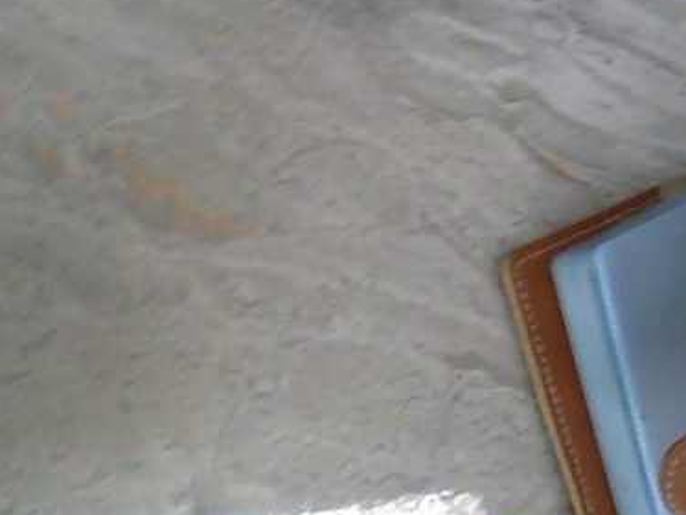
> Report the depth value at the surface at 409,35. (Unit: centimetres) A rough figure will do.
Around 17 cm
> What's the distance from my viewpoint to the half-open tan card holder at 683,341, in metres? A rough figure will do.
Around 0.19 m
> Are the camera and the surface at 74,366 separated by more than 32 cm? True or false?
False
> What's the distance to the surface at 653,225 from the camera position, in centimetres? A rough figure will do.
Around 18 cm
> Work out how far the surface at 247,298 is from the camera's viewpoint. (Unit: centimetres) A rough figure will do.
Around 16 cm
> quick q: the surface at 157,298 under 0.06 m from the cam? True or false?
False
